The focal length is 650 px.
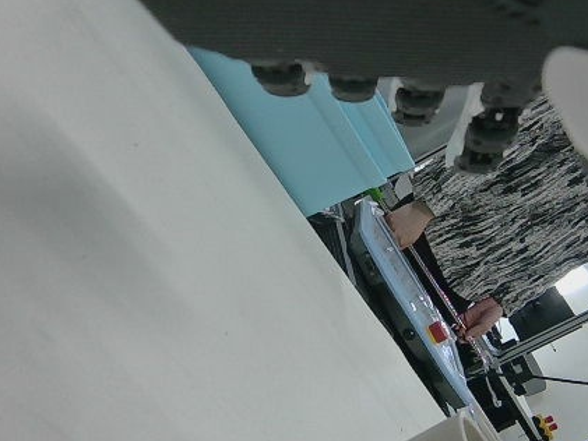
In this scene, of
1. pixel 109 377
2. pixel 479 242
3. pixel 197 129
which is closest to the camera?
pixel 109 377

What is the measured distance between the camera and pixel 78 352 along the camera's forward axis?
230mm

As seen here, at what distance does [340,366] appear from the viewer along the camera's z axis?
1.627 feet

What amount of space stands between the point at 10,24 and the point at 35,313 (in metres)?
0.153

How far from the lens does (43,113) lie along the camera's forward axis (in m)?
0.293

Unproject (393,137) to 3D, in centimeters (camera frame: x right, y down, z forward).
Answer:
(9.8, -8.2, 63.2)

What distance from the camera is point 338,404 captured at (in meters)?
0.447

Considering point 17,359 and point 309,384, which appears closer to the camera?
point 17,359

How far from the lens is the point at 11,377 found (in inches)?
7.76

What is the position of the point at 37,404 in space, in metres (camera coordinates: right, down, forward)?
(-0.077, 0.055, 0.200)

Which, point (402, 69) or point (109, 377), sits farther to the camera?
point (109, 377)

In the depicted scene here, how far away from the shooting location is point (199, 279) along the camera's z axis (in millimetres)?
348

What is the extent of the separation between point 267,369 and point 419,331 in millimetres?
503

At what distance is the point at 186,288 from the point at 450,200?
1329 millimetres

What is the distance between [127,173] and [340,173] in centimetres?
32.1

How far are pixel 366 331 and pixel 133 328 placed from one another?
0.396 metres

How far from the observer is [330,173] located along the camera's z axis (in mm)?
632

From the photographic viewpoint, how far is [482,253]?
1643 millimetres

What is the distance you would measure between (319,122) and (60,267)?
1.288ft

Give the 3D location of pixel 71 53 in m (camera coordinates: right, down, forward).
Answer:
(-0.115, -0.087, 0.351)

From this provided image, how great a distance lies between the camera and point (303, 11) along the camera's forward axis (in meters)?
0.098

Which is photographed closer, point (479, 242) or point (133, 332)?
point (133, 332)

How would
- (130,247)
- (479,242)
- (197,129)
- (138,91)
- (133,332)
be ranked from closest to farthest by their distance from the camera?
(133,332) → (130,247) → (138,91) → (197,129) → (479,242)
